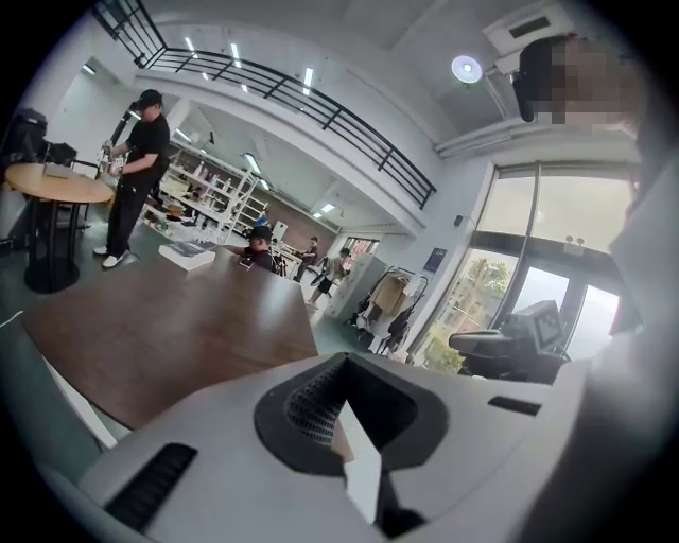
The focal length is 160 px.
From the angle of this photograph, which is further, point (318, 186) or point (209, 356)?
point (318, 186)

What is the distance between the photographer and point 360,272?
3.585 meters

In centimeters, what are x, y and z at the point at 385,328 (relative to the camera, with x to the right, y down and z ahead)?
(76.3, 98.9, 272.0)

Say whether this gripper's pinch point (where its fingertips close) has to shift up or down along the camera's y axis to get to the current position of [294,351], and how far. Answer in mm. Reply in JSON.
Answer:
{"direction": "down", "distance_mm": 229}

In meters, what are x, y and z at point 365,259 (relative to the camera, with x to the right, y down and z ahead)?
(0.521, -0.311, 3.636)

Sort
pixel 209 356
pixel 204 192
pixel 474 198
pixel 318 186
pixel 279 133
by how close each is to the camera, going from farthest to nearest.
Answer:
pixel 318 186
pixel 204 192
pixel 474 198
pixel 279 133
pixel 209 356

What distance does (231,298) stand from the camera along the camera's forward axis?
58.4cm

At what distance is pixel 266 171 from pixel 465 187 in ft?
17.770

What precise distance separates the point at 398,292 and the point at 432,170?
2974 mm

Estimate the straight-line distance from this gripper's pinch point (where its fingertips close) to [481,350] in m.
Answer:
0.228

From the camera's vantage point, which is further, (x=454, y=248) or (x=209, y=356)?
(x=454, y=248)

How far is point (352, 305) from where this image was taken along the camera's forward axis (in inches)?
139.26

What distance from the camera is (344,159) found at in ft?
7.644

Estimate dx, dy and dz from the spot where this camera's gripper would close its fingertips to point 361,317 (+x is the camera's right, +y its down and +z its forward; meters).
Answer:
(0.337, 0.785, 2.810)

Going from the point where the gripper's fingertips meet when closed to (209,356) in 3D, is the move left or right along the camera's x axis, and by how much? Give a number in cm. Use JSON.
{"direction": "left", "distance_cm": 33.2}

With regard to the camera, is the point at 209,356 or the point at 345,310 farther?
the point at 345,310

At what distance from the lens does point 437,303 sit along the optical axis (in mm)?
2362

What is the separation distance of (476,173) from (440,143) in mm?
1362

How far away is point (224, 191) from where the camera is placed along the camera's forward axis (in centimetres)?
203.1

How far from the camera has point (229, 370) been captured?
304 millimetres

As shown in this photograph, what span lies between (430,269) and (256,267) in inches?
101.29

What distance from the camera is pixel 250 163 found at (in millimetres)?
3489

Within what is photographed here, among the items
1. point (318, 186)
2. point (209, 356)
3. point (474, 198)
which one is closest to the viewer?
point (209, 356)

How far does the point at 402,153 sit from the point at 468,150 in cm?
152.1

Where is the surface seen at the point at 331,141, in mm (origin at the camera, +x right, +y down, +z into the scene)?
(-180, -2115, 2152)

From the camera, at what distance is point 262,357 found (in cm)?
41.1

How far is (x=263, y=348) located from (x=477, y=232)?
315.6cm
